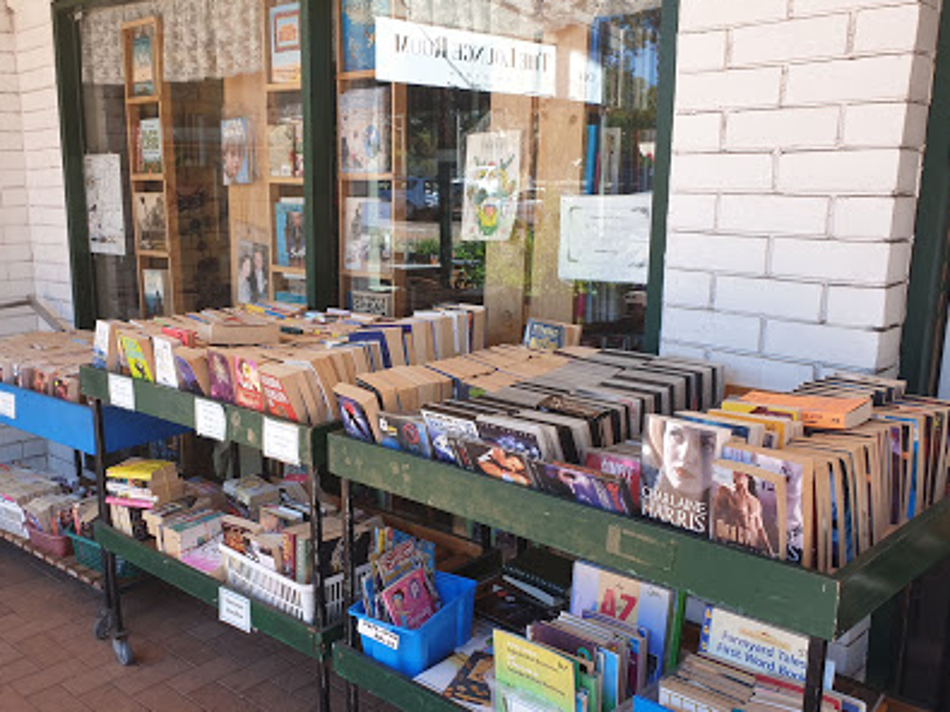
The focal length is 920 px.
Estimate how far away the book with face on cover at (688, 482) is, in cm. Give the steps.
Opposite edges: (690, 420), (666, 524)
True span ≈ 20.4 cm
Span in pixels = √((690 − 666)² + (524 − 420)²) = 107 px
Distance = focal length × true span / span in pixels = 920 × 20.4 / 107 = 175.4 cm
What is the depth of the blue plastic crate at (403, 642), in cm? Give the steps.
Opposite edges: (359, 639), (475, 594)
True span ≈ 34.5 cm
Span in pixels = √((475 − 359)² + (639 − 594)²) = 124 px
Distance = focal length × true span / span in pixels = 920 × 34.5 / 124 = 256.0 cm
